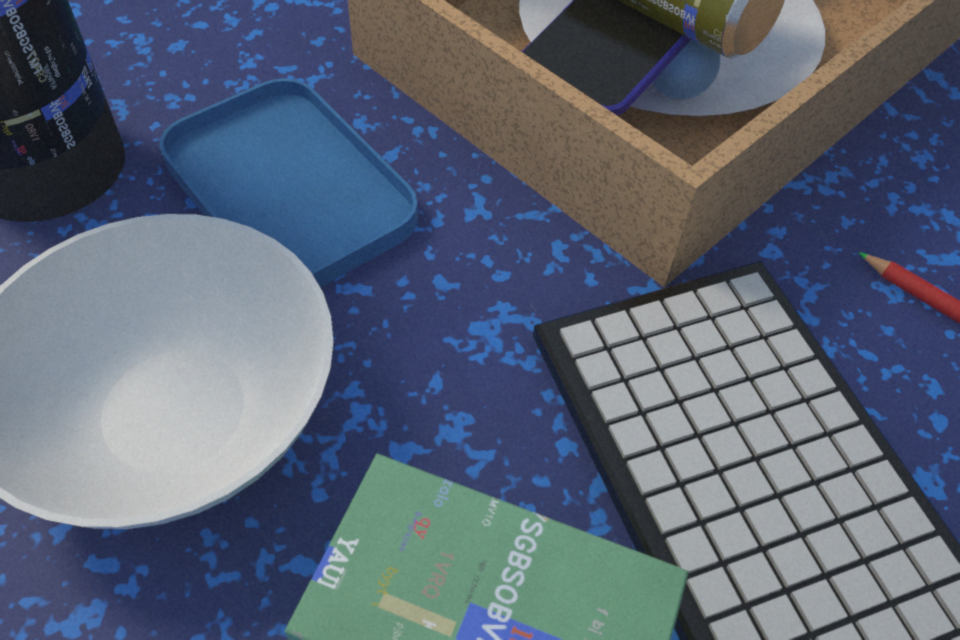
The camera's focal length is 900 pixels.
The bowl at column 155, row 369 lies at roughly 436 millimeters from the camera.
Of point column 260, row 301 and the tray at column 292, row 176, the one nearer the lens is point column 260, row 301.
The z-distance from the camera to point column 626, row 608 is 306 millimeters.
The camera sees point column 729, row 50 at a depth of 486 millimeters.
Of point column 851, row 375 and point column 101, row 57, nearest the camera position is point column 851, row 375.
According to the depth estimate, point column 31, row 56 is 426 millimeters from the camera.
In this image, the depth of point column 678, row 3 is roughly 487 millimeters.
